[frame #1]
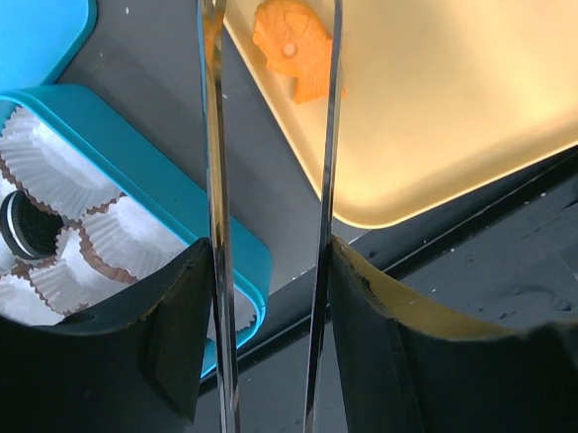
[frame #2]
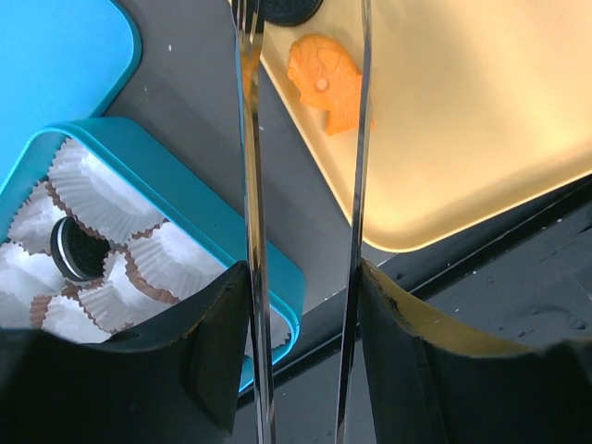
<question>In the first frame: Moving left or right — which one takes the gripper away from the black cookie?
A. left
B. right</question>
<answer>B</answer>
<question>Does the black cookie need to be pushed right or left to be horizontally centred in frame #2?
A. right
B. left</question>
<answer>A</answer>
